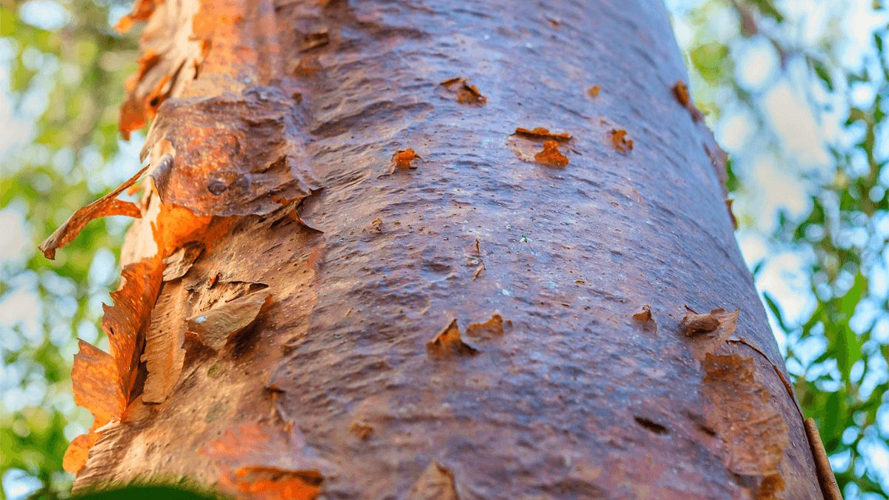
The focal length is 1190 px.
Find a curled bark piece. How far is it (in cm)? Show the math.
Location: (230, 153)
Edges: (142, 151), (306, 155)
Apparent size = sqrt((306 - 142)^2 + (155 - 151)^2) = 164 px
True size ≈ 9.0 cm
Depth = focal length * true size / apparent size = 1190 * 9.0 / 164 = 65.3 cm
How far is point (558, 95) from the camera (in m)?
0.700
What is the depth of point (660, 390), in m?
0.528
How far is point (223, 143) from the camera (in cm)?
66.1
